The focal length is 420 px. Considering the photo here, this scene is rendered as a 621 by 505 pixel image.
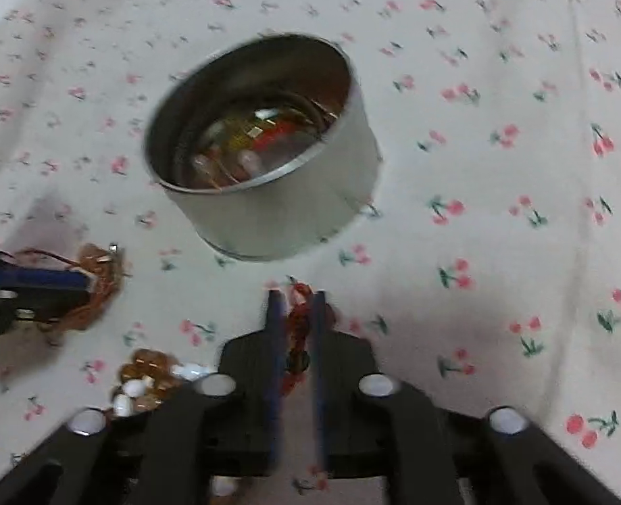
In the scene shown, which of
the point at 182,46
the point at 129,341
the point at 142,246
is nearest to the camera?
the point at 129,341

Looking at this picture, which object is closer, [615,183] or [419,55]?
[615,183]

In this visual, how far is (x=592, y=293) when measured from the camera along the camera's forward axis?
11.6 cm

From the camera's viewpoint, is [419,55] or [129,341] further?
[419,55]

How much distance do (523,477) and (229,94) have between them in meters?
0.204

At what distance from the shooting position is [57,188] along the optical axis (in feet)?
0.864

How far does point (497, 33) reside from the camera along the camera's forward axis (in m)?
0.187

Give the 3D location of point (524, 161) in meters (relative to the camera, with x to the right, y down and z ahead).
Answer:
(0.086, -0.034, 0.148)

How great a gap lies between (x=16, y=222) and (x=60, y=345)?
0.454ft

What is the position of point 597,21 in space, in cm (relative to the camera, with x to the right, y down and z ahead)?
(16.2, -12.1, 16.3)

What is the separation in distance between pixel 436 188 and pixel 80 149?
0.255m

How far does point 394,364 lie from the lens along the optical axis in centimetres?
13.8

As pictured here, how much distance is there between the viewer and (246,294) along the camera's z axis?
17.2cm

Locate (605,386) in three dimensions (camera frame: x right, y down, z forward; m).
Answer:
(0.094, 0.046, 0.104)

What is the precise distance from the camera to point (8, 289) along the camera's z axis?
154 mm

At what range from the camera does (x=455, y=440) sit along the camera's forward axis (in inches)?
2.83

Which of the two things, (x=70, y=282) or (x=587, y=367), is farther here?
(x=70, y=282)

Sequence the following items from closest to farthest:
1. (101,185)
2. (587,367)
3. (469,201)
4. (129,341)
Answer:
(587,367) < (469,201) < (129,341) < (101,185)

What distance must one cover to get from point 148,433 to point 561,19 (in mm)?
253

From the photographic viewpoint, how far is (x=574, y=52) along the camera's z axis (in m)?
0.160

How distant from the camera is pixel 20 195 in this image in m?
0.281

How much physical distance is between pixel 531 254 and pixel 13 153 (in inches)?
16.65

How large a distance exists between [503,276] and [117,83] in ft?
0.988
